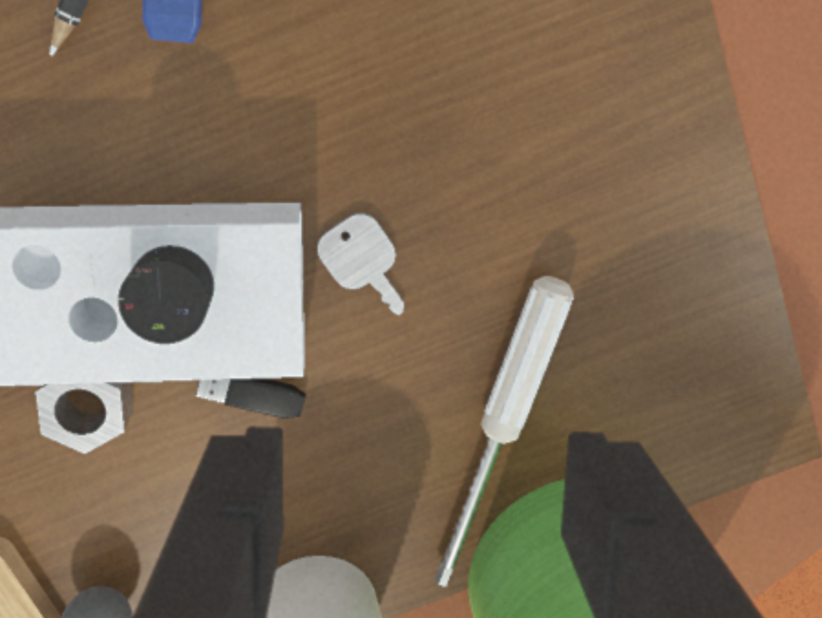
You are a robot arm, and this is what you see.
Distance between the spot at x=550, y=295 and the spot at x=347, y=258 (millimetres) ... 81
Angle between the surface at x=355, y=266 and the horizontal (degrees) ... 0
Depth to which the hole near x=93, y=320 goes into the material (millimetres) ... 19
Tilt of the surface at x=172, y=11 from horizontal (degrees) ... 0
